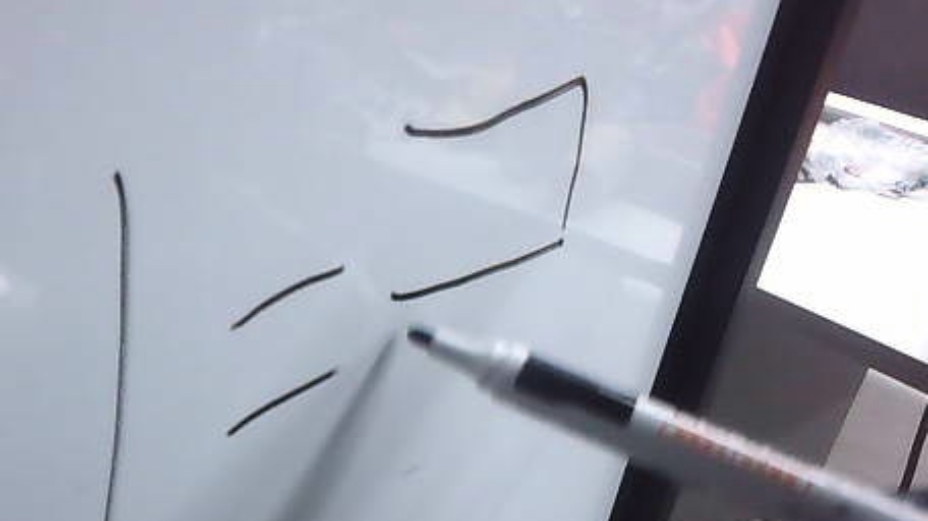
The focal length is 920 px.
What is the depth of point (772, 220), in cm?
37.0
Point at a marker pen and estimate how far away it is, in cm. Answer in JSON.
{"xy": [650, 430], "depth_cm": 21.7}
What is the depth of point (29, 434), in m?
0.168
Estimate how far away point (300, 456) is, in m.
0.233
